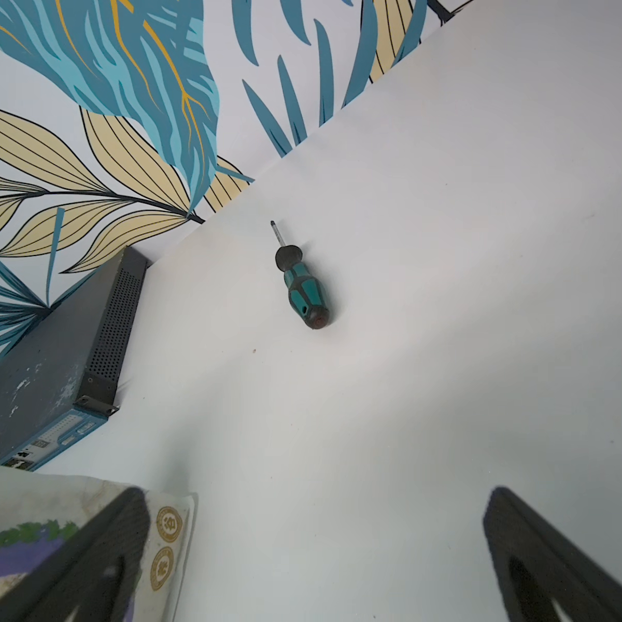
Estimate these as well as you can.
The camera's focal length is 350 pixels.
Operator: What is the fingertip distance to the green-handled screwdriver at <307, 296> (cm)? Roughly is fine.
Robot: 19 cm.
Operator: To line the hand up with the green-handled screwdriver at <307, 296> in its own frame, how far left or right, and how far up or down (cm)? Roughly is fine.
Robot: 1 cm left / 3 cm down.
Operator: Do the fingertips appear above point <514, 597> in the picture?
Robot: Yes.
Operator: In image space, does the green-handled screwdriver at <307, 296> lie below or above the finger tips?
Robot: Above.
